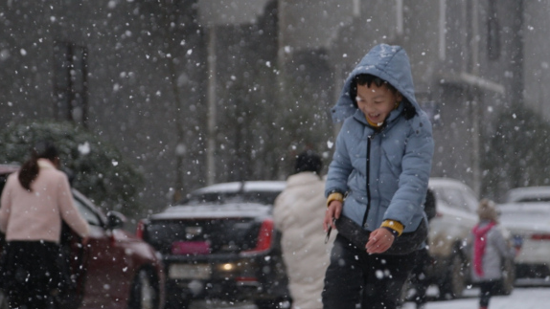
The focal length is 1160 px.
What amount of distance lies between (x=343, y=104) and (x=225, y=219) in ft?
19.3

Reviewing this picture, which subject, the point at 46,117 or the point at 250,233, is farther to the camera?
the point at 46,117

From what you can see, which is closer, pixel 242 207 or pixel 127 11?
pixel 242 207

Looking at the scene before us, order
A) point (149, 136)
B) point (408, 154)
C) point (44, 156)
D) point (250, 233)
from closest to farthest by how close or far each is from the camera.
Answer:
point (408, 154) → point (44, 156) → point (250, 233) → point (149, 136)

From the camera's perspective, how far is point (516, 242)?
1668 cm

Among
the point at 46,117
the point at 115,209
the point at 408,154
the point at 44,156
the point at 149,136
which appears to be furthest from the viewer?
the point at 149,136

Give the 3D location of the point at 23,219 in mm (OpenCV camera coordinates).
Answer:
(-1536, 398, 7037)

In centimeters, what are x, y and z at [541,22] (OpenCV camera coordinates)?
(1089, -540, 4735)

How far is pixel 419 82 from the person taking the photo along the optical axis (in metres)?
30.4

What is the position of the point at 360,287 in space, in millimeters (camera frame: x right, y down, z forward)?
(351, 545, 4741)

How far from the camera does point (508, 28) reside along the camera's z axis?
4310cm

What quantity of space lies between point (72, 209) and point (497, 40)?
34.9 m

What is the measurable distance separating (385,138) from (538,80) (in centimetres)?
4316

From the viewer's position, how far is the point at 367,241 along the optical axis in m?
4.59

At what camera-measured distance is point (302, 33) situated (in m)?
24.8

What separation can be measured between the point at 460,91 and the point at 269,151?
1725 centimetres

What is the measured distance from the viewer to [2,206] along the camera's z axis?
23.6 ft

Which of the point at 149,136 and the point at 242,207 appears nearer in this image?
the point at 242,207

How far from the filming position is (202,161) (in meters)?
22.5

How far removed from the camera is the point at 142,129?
20.7 meters

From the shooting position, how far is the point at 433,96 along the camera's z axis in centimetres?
3332

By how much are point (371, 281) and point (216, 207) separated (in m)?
6.39

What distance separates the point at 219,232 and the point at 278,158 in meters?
10.2
